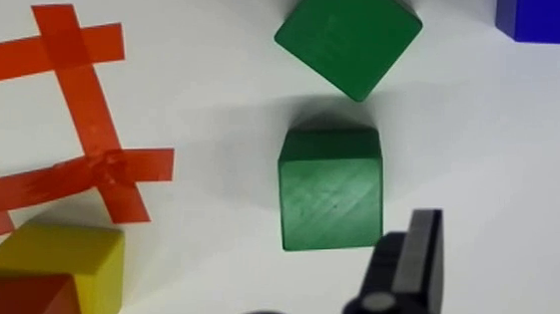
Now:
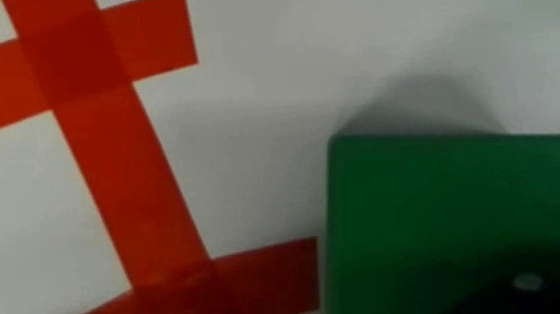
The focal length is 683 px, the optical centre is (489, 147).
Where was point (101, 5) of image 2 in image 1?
[80, 26]
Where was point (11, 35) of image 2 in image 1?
[37, 33]
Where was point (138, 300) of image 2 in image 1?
[86, 161]
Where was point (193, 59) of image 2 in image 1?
[122, 57]
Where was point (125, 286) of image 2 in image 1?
[81, 153]
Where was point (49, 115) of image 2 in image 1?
[52, 72]
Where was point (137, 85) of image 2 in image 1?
[94, 65]
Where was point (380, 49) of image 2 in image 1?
[217, 66]
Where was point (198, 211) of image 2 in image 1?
[118, 127]
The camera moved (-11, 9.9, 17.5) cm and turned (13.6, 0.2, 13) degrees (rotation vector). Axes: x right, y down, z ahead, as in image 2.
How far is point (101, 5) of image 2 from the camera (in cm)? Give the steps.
Same point in image 1: (80, 26)
Lens distortion: small
With the camera's turn undone = (80, 26) rotated by (-13.6, -0.2, -13) degrees = (77, 284)
Disparity in y = 284 − 5 = 279 px
Pixels from centre = 284 − 147 = 137 px
Depth = (focal length × move down − pixels from centre × move ahead) ÷ disparity = (683 × 9.9 − 137 × 17.5) ÷ 279 = (6761.7 − 2397.5) ÷ 279 = 4364.2 ÷ 279 = 15.6 cm
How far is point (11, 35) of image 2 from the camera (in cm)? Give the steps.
Same point in image 1: (37, 33)
Lens distortion: small
With the camera's turn undone = (37, 33) rotated by (-13.6, -0.2, -13) degrees = (35, 301)
Disparity in y = 301 − 35 = 266 px
Pixels from centre = 301 − 147 = 154 px
Depth = (focal length × move down − pixels from centre × move ahead) ÷ disparity = (683 × 9.9 − 154 × 17.5) ÷ 266 = (6761.7 − 2695) ÷ 266 = 4066.7 ÷ 266 = 15.3 cm
